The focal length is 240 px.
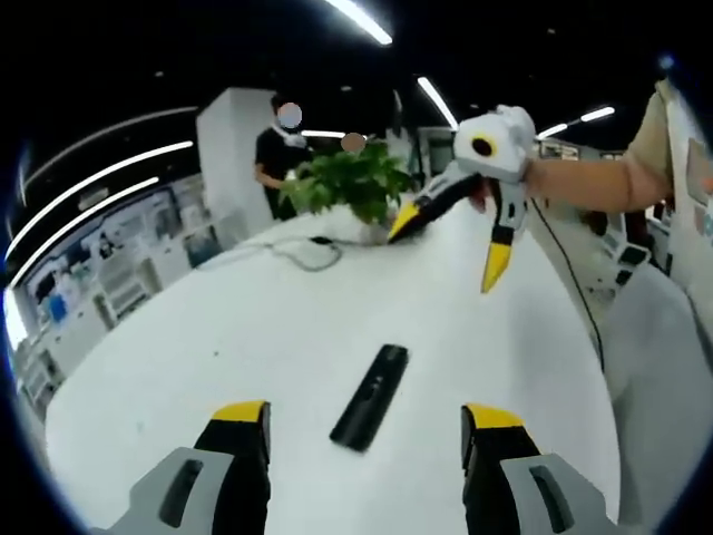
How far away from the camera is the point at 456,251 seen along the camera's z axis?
590mm

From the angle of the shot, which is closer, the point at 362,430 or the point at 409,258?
the point at 362,430

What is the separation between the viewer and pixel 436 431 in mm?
201

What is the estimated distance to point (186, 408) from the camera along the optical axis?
0.23 m

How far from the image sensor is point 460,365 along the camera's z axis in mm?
274

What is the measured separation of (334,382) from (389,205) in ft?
1.72

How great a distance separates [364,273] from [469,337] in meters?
0.28

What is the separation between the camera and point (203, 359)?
0.32 metres

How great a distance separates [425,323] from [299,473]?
273mm

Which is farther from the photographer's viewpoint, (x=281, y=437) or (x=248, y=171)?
(x=248, y=171)

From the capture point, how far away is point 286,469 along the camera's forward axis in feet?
0.57

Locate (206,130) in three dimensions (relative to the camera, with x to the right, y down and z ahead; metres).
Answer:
(-2.295, -2.245, 2.185)

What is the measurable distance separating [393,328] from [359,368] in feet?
0.30

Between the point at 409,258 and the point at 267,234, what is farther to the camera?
the point at 267,234

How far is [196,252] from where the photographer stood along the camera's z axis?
2.27 meters

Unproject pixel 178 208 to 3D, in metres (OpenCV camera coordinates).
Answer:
(-2.744, -1.157, 2.453)

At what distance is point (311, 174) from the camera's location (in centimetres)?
63.6
